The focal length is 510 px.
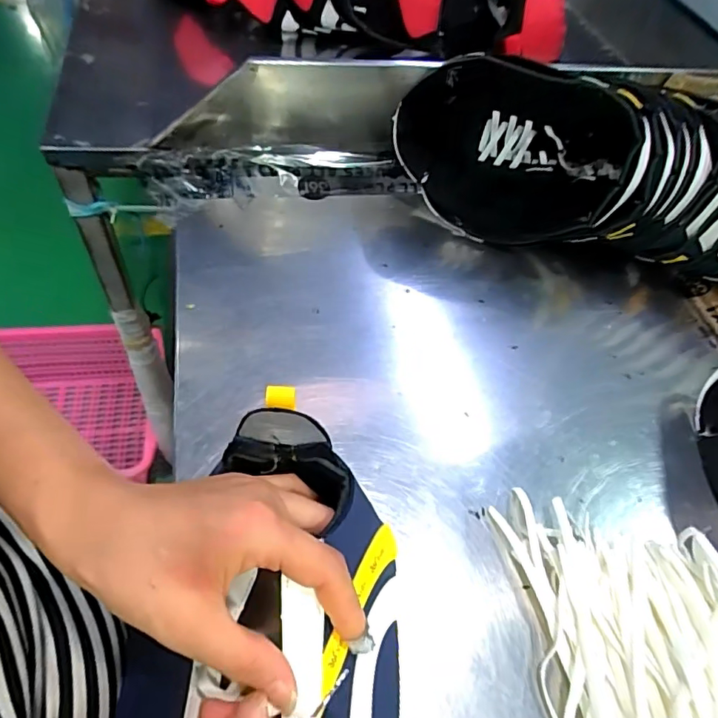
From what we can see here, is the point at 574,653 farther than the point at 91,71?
No

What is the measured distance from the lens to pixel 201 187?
0.538 metres

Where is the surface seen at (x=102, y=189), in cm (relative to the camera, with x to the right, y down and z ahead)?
(-28.6, -19.0, 56.6)

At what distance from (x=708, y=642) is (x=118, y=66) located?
796 millimetres

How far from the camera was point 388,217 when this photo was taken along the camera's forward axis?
0.567 metres

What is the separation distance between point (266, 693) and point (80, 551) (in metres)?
0.100

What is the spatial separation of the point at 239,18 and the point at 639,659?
84.2cm

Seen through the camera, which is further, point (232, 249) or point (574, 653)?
point (232, 249)

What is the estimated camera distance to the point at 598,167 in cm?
55.1

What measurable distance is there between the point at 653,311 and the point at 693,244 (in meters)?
0.090

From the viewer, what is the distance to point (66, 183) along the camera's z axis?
0.542 meters

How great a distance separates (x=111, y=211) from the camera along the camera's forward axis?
0.581m

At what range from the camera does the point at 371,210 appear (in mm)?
552

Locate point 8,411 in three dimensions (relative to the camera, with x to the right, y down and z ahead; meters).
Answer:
(-0.166, 0.025, 0.240)

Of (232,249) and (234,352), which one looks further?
(232,249)

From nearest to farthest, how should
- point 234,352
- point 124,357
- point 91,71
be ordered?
1. point 234,352
2. point 91,71
3. point 124,357

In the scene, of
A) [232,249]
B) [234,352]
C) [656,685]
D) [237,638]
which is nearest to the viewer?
[237,638]

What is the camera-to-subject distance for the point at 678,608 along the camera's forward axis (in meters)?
0.299

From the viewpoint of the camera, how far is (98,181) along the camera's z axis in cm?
55.7

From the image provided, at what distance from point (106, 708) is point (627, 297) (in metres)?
0.570

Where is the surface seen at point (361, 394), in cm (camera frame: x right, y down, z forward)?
(0.2, 2.7, 39.2)

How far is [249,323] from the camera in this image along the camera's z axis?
42.0 centimetres

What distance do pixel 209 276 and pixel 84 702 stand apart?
0.316 m
